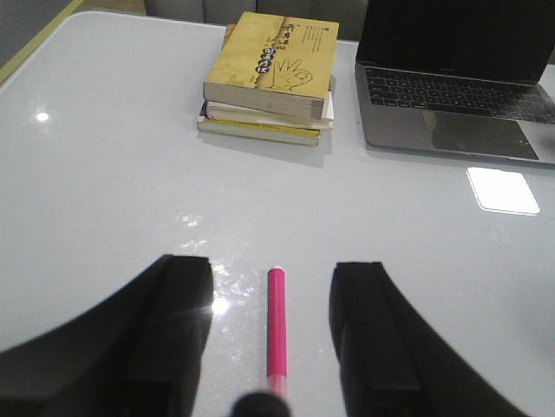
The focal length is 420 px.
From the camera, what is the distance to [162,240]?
410 millimetres

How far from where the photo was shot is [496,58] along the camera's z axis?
2.215 feet

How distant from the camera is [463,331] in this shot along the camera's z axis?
14.70 inches

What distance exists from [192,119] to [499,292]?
0.399 meters

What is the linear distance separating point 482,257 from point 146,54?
0.539 meters

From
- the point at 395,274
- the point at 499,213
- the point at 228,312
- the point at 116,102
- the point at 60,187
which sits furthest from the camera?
the point at 116,102

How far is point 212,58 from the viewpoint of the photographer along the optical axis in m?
0.666

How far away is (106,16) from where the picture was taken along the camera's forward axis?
72.7 cm

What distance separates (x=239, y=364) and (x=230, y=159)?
0.243 m

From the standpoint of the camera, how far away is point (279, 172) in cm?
49.6

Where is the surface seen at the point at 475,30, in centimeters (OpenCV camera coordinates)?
(30.0, -24.0, 65.1)

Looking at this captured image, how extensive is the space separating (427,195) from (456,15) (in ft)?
1.041

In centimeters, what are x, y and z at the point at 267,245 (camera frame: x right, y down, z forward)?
(-1.1, 5.5, 41.8)

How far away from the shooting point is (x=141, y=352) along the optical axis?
8.1 centimetres

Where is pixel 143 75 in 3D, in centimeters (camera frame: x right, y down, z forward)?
(-19.3, -16.3, 61.3)

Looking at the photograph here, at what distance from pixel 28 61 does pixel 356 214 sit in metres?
0.507

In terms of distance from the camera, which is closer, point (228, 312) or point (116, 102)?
point (228, 312)

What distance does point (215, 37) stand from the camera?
0.716 metres

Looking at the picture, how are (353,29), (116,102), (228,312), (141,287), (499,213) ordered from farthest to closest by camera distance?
(353,29)
(116,102)
(499,213)
(228,312)
(141,287)

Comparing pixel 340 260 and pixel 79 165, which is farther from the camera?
pixel 79 165

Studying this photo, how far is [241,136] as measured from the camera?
0.535 m

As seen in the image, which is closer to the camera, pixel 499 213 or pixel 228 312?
pixel 228 312

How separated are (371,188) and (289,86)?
153mm
